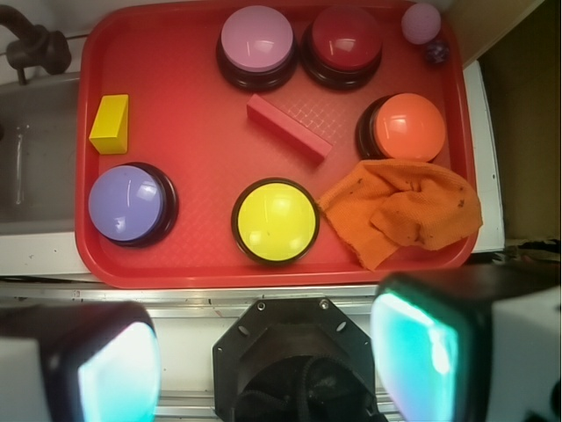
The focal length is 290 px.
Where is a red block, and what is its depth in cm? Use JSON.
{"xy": [289, 128], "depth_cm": 28.2}
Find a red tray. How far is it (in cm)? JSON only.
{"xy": [184, 97], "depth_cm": 31.5}
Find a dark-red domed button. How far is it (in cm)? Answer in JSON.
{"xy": [344, 40], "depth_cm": 28.5}
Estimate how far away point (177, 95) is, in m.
0.316
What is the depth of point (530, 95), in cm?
27.3
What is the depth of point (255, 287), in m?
0.305
